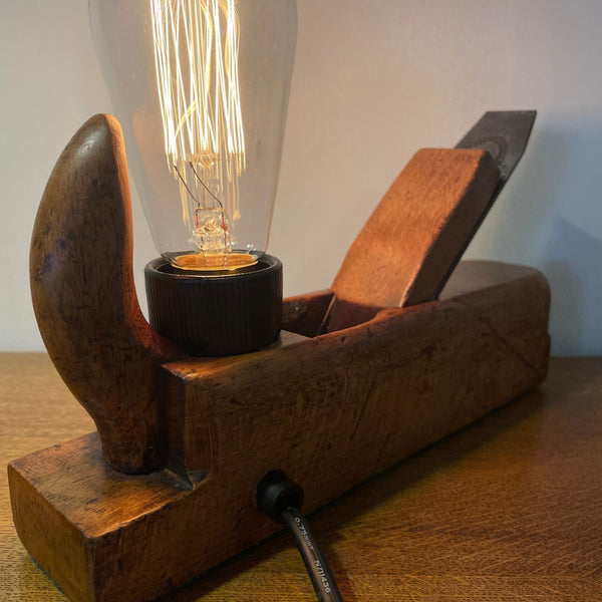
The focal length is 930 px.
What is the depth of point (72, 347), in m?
0.258
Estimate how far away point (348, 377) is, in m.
0.296
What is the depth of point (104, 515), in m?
0.251
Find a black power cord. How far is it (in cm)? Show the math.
Position in the image: (289, 514)
Opposite edges: (267, 474), (335, 601)
Size in the image = sqrt((335 - 267)^2 + (601 - 474)^2) = 144 px
True size ≈ 4.2 cm
Depth = focal length * true size / size in the image = 930 * 4.2 / 144 = 27.1 cm
